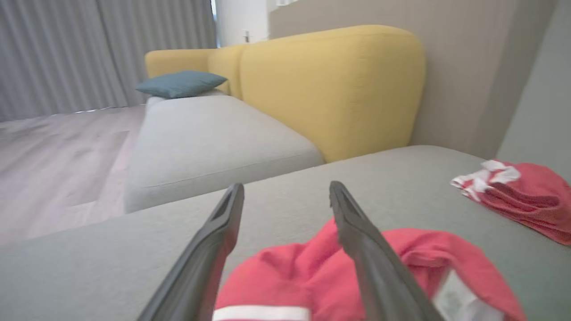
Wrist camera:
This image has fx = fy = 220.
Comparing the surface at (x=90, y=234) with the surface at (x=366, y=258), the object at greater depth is the surface at (x=90, y=234).
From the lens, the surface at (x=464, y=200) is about 359 millimetres away.
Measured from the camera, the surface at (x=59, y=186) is 1143 millimetres away.
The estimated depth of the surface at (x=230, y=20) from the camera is 2427 millimetres.
